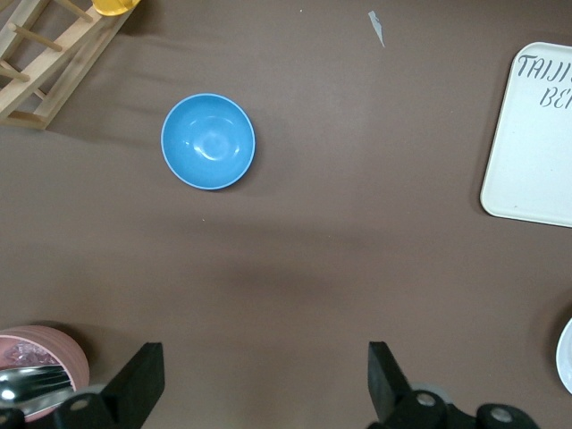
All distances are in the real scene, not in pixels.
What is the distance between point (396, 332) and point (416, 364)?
0.236ft

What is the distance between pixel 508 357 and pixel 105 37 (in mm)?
842

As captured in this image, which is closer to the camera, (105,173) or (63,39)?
(63,39)

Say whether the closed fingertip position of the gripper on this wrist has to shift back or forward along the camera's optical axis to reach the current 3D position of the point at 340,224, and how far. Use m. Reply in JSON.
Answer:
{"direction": "forward", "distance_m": 0.404}

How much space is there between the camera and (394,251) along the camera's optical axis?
575 mm

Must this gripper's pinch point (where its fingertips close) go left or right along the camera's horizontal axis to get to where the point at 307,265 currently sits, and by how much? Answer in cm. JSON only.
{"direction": "right", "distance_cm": 4.1}

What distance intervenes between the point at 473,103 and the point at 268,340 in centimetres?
51.3

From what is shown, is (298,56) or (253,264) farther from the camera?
(253,264)

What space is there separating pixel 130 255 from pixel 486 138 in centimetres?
60.9

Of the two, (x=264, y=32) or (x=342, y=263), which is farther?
(x=342, y=263)

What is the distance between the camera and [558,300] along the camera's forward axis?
588 mm

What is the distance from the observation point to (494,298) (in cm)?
58.9

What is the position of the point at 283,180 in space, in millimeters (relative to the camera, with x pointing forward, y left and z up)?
(555, 8, 61)

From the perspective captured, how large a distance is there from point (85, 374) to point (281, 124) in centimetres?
51.8

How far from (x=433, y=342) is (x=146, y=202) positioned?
0.55 meters

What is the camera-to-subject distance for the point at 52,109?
522 millimetres

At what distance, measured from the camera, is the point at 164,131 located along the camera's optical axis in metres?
0.49

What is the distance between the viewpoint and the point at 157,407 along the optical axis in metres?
0.63

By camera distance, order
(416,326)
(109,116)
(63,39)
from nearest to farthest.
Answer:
(63,39)
(109,116)
(416,326)

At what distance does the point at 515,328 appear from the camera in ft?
1.96

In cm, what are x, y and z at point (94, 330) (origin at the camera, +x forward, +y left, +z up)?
(60.3, 34.2, -19.6)

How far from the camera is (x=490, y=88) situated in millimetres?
528

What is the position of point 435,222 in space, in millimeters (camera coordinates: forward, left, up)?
(566, -241, -6)

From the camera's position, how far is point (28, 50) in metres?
0.53

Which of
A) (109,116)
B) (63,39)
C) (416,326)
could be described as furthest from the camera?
(416,326)

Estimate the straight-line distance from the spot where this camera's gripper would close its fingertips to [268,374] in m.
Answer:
0.50

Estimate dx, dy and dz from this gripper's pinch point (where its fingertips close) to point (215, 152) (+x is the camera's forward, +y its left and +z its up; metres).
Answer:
(0.373, 0.103, 0.165)
